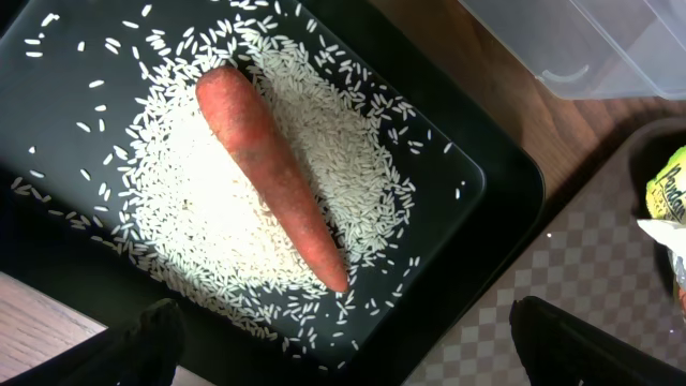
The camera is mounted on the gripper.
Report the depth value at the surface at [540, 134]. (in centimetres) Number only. 22.0
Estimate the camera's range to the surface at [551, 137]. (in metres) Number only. 0.222
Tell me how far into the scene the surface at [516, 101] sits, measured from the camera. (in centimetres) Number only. 21.2
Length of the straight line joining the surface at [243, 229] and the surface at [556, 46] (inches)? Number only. 7.5
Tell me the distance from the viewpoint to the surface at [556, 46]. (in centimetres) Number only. 17.6
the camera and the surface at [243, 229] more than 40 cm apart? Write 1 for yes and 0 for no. 0
